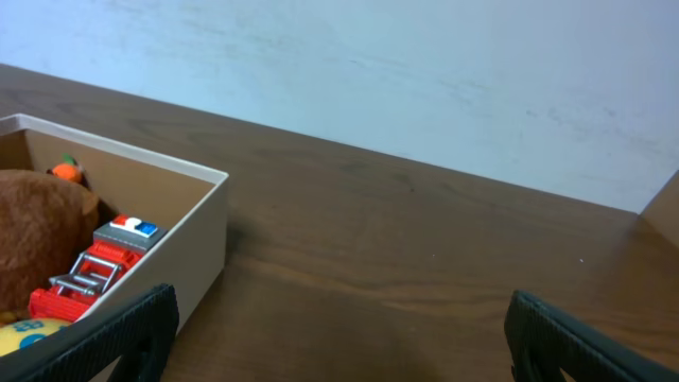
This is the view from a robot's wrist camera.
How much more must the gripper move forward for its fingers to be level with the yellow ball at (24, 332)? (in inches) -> In the pointing direction, the distance still to close between the jaws and the yellow ball at (24, 332) is 2.5 in.
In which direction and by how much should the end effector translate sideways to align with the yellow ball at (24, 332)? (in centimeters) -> To line the gripper up with the yellow ball at (24, 332), it needs to move 17.0 cm to the left.
